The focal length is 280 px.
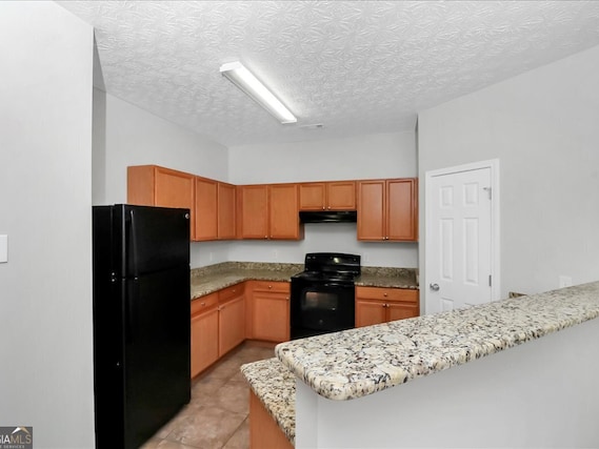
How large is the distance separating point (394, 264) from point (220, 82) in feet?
9.62

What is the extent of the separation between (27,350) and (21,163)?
90 cm

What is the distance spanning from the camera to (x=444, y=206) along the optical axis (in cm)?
271

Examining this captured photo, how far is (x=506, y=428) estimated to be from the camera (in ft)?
3.20

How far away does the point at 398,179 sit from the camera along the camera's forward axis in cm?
351

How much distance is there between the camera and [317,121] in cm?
333

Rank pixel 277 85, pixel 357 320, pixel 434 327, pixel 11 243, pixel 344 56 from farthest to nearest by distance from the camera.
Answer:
pixel 357 320 → pixel 277 85 → pixel 344 56 → pixel 11 243 → pixel 434 327

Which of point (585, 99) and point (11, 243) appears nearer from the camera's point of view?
point (11, 243)

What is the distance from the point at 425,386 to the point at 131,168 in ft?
9.65

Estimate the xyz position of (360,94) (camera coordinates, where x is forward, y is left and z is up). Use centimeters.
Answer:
(258, -56, 119)

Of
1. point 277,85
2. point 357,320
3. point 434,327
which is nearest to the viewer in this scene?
point 434,327

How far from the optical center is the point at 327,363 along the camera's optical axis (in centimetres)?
63

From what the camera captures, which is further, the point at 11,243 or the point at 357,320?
the point at 357,320

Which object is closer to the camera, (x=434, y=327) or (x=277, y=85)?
(x=434, y=327)

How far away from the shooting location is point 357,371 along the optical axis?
594 millimetres

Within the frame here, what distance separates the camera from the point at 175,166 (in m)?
3.38

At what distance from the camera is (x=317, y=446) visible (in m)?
0.65

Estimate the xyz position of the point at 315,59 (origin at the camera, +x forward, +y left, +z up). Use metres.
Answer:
(2.02, -0.11, 1.17)

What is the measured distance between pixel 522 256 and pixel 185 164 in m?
3.54

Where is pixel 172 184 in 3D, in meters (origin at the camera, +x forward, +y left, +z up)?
(2.88, 1.28, 0.40)

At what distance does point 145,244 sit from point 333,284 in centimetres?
208

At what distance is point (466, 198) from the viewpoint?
8.25ft

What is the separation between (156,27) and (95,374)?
7.44ft
